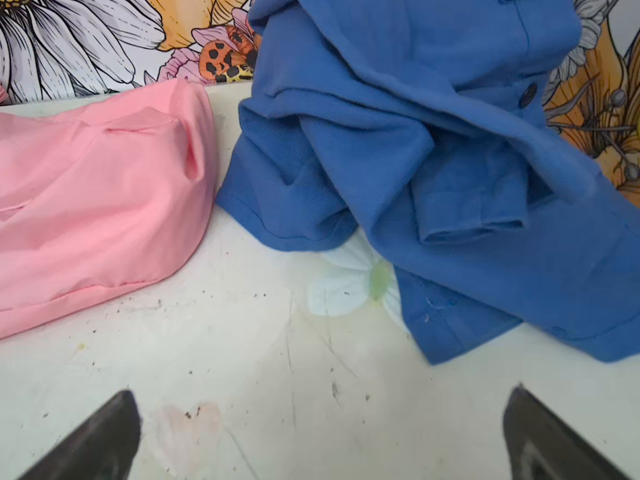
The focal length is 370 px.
how far do the fingers have to go forward to get to the cloth at (x=398, y=138)
Answer in cm. Digits only. 13.1
Sideways and up-down adjustment to point the claw at the cloth at (x=398, y=138) (cm)? right 4.5, up 2.5
